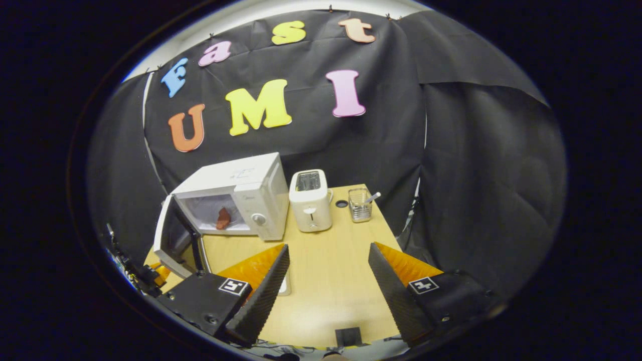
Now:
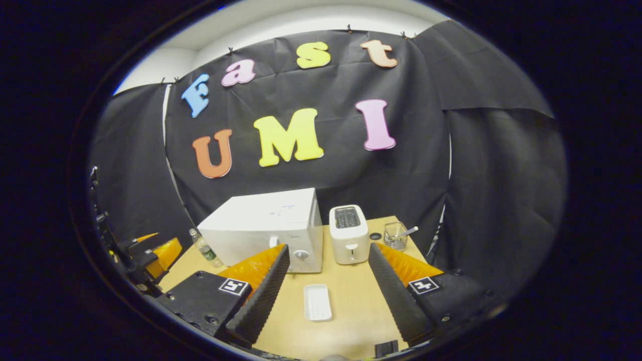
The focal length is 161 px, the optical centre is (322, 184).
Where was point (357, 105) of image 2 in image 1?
[327, 75]
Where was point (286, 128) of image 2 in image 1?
[256, 98]
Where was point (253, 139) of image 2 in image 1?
[224, 111]
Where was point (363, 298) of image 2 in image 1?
[322, 266]
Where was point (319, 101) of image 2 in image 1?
[290, 72]
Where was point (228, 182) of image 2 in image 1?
[201, 154]
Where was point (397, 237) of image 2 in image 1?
[362, 204]
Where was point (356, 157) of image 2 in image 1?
[325, 124]
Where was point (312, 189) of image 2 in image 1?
[276, 153]
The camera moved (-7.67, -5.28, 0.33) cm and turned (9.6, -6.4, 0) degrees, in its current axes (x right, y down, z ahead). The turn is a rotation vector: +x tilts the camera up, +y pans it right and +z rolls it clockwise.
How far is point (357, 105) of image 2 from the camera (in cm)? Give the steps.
Same point in image 1: (327, 75)
Lens distortion: too large to triangulate
Depth by eye: about 72.6 cm
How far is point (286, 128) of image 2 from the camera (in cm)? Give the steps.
Same point in image 1: (256, 98)
Lens distortion: too large to triangulate
Depth by eye: about 79.8 cm
